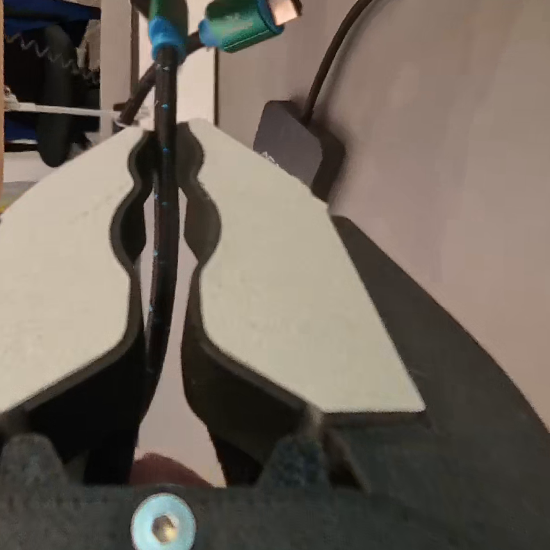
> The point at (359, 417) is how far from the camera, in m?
Roughly 0.071 meters.
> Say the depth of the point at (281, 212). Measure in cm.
I'd estimate 9.7 centimeters.
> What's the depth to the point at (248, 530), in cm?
About 5.5 centimeters.
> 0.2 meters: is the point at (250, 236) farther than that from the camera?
No
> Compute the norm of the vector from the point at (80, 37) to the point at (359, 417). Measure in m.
Around 2.254 meters.
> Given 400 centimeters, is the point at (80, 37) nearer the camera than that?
Yes
